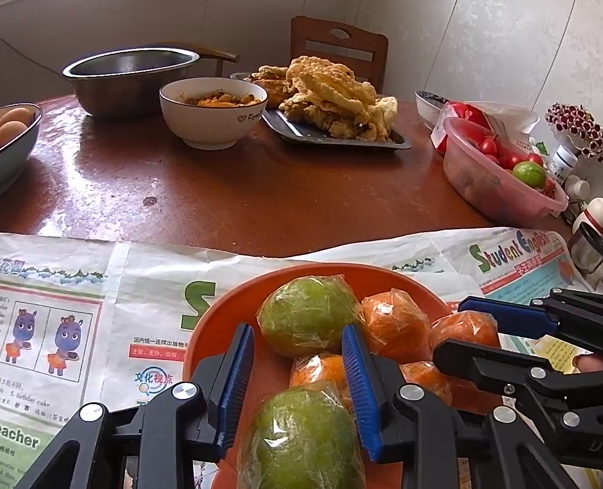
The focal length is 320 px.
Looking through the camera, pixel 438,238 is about 27.9 cm away.
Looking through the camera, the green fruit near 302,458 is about 7.3 cm away.
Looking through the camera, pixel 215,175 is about 28.0 cm away.
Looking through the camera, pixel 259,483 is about 7.1 cm away.
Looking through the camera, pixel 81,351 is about 13.4 cm away.
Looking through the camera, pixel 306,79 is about 37.3 cm away.
